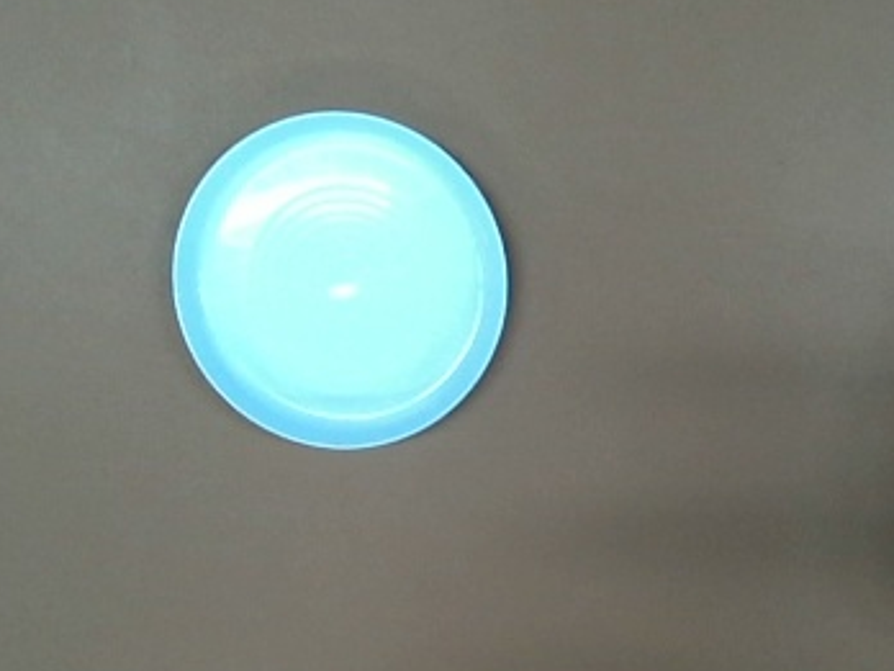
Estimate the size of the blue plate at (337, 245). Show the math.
True size ≈ 18.5 cm
Opposite edges: (220, 160), (460, 399)
Size in the image = √((460 - 220)² + (399 - 160)²) = 339 px
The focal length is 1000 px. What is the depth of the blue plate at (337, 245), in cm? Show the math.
Depth = focal length × true size / size in the image = 1000 × 18.5 / 339 = 54.6 cm
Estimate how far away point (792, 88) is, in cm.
56.2
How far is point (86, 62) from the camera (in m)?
0.543
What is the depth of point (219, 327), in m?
0.566
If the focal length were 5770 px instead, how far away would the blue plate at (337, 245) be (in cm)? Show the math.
Depth = focal length × true size / size in the image = 5770 × 18.5 / 339 = 314.9 cm
